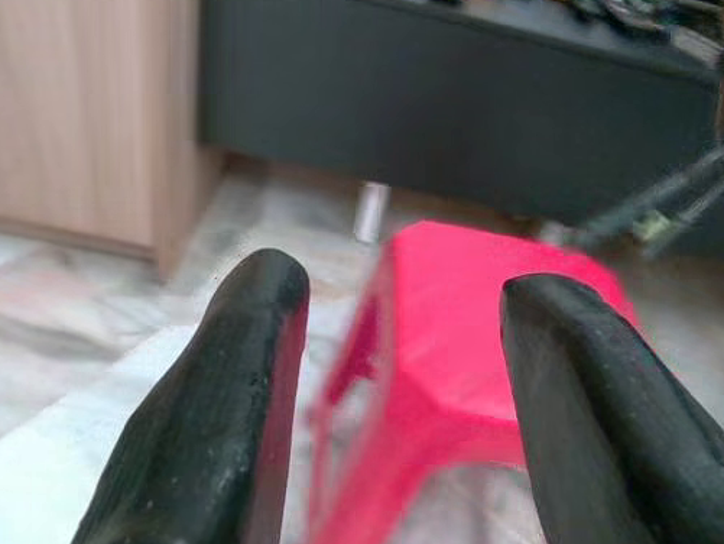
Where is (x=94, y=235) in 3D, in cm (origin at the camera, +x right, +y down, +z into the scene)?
(-48.0, -6.6, 104.4)

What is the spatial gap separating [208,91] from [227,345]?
1040mm

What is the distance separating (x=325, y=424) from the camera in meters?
0.865

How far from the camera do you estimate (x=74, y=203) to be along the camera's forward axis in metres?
0.998

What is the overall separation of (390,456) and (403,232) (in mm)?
255

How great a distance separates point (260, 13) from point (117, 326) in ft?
1.907

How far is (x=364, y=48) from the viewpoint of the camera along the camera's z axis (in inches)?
37.54

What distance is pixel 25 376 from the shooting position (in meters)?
0.912

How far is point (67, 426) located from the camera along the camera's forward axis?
0.872 meters

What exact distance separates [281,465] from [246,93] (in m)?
1.021

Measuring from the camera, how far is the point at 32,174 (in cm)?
96.4

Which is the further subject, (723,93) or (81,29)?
(81,29)

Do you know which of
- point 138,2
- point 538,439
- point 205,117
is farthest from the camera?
point 205,117

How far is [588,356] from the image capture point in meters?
0.071

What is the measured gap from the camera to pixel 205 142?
1091 millimetres

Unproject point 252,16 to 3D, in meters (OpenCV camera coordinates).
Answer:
(-0.178, -0.414, 0.933)

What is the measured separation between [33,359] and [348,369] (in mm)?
516

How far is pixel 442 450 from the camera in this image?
0.508 meters

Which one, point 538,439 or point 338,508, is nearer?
point 538,439

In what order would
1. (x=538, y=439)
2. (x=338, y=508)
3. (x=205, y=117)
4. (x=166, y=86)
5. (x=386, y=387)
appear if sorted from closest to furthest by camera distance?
(x=538, y=439)
(x=386, y=387)
(x=338, y=508)
(x=166, y=86)
(x=205, y=117)

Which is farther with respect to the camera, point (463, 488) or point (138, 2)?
point (463, 488)

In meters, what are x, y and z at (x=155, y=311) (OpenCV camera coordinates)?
(-0.375, 0.072, 1.062)

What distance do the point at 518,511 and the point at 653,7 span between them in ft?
3.348
